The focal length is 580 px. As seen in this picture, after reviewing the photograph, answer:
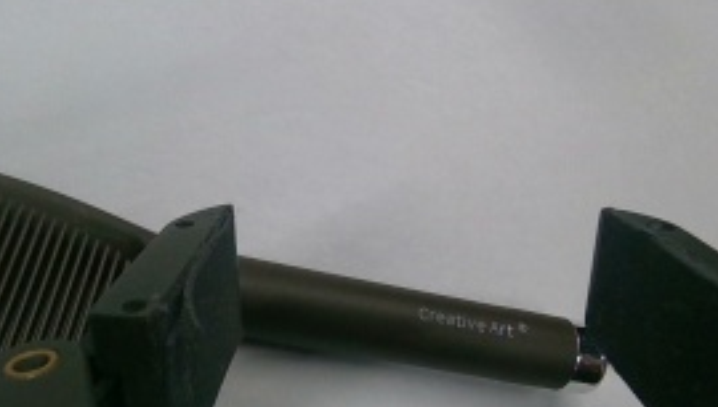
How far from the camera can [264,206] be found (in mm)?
162

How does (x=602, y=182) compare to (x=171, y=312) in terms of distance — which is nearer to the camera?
(x=171, y=312)

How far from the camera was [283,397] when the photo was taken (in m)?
0.137

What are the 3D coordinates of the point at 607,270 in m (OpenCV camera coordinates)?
(0.045, 0.012, 0.103)

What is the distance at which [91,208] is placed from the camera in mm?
134

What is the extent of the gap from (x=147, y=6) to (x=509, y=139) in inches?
5.01

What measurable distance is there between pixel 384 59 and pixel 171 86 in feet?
0.242

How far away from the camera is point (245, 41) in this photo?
0.625ft

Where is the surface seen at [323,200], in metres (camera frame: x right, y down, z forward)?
(-0.011, -0.001, 0.169)

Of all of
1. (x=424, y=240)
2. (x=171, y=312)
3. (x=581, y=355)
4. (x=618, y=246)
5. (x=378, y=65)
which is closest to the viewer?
(x=171, y=312)

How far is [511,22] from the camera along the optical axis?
238 mm

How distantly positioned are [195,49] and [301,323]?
0.097m

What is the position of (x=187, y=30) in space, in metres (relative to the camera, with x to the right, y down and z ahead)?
(-0.054, -0.054, 0.185)

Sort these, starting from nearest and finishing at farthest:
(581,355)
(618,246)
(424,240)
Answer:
(618,246), (581,355), (424,240)

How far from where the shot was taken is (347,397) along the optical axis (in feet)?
0.466

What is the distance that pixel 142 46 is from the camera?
17.7 cm

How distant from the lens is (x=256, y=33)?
19.4 centimetres

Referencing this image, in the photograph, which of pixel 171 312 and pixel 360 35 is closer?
pixel 171 312

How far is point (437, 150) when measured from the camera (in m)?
0.192

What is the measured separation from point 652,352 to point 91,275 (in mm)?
113

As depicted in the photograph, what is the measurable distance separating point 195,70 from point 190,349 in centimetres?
12.2

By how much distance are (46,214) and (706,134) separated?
0.803ft
